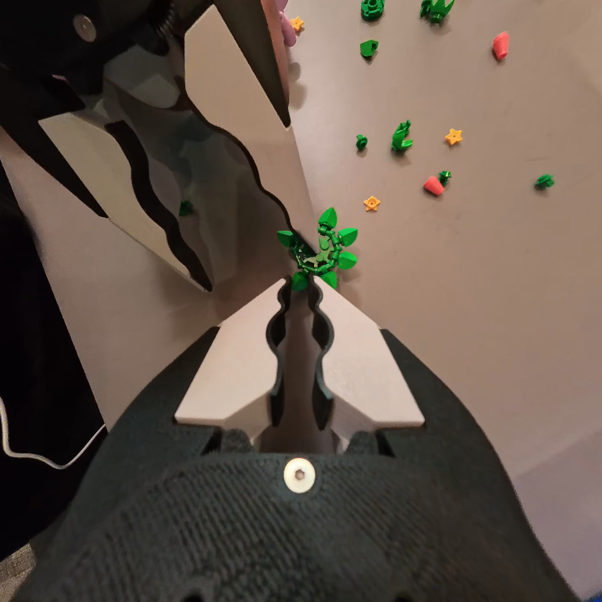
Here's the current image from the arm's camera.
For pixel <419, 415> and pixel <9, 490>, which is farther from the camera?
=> Measured from the camera, the farther of pixel <419, 415> and pixel <9, 490> is pixel <9, 490>.
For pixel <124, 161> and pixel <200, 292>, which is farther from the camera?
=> Measured from the camera, the farther of pixel <124, 161> and pixel <200, 292> is pixel <200, 292>.
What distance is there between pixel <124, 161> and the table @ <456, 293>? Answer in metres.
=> A string stretched from pixel <124, 161> to the table @ <456, 293> would measure 0.185 meters.
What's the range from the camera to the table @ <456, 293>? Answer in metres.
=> The table @ <456, 293> sits 0.155 meters from the camera.
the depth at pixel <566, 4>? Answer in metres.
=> The estimated depth of pixel <566, 4> from the camera is 0.159 meters.
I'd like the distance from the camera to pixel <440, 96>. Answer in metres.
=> In camera coordinates, pixel <440, 96> has a depth of 0.166 meters.
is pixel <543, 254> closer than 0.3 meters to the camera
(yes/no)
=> Yes.
